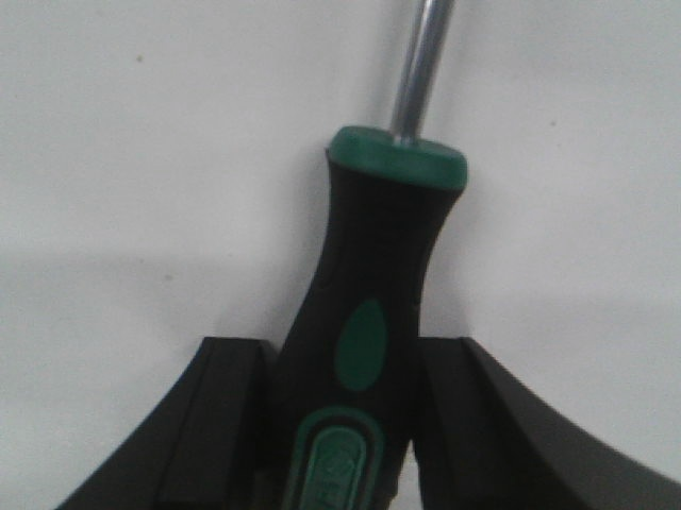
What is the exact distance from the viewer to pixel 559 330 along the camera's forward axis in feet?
0.40

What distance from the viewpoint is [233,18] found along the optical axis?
0.318 ft

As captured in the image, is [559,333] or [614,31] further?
[559,333]

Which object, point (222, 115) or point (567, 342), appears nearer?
point (222, 115)

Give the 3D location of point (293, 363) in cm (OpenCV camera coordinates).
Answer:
(-0.9, 2.4, 9.8)

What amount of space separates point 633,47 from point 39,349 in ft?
0.45

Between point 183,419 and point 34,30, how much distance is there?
75 millimetres

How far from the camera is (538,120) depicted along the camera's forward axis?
0.349 ft

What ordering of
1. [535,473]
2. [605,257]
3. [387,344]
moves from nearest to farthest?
1. [535,473]
2. [387,344]
3. [605,257]

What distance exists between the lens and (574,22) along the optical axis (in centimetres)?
10.1

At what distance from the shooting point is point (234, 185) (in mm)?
107

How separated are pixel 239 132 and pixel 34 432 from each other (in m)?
0.08

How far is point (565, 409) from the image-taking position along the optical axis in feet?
0.42

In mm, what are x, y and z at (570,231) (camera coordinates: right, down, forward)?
(50, -2, 114)

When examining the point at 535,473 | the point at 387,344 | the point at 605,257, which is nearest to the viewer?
the point at 535,473

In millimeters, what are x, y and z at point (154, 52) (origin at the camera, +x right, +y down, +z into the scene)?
(-34, -35, 99)

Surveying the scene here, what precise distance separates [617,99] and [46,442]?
14.4cm

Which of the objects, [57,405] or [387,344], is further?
[57,405]

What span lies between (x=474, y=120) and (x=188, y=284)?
0.224ft

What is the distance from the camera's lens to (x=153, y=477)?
70mm

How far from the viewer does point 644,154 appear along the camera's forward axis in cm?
11.0

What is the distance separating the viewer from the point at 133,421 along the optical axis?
4.81 inches

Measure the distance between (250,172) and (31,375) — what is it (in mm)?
67
